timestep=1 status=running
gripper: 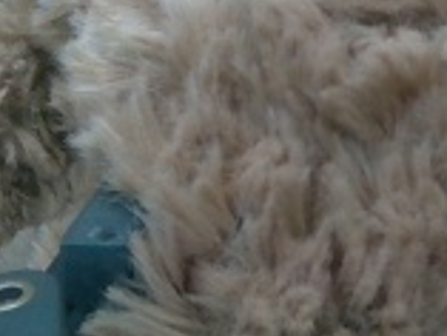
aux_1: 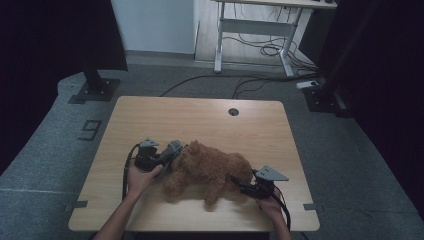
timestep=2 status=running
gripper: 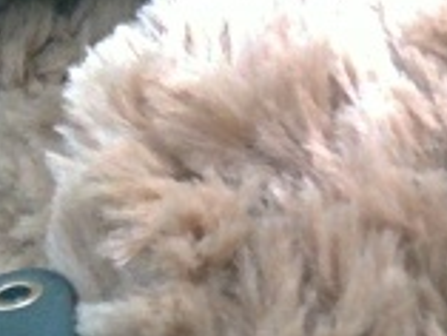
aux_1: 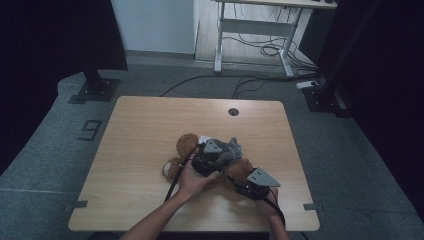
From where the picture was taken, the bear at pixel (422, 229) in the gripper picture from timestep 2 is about 2.5 in away.
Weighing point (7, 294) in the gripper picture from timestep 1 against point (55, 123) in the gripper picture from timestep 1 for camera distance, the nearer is point (7, 294) in the gripper picture from timestep 1.
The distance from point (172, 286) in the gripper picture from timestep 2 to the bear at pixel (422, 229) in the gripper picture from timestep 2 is 1.1 in.
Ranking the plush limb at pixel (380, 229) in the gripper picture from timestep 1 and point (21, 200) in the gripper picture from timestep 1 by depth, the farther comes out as point (21, 200) in the gripper picture from timestep 1.
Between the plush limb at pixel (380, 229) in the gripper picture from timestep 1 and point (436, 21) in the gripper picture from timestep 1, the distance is 1.0 in.
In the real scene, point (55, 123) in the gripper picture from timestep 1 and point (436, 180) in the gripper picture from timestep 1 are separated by 2.7 in, point to point.
